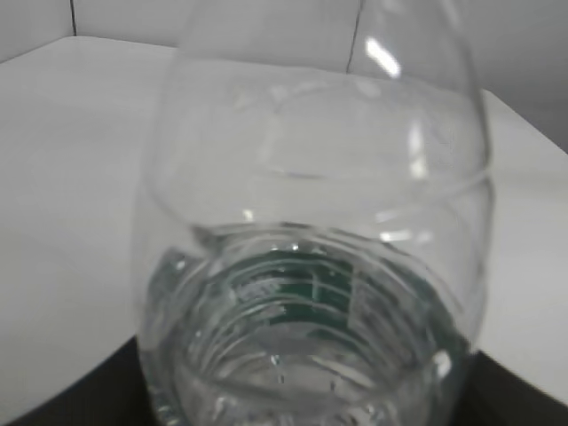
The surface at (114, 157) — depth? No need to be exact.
Around 34 centimeters

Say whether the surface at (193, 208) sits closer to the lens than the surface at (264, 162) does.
Yes

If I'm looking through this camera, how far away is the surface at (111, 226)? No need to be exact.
Around 27 centimeters

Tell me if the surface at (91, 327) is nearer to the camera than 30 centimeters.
Yes

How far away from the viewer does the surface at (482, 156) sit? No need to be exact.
Around 43 centimeters

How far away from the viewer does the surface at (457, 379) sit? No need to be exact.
Around 8 centimeters

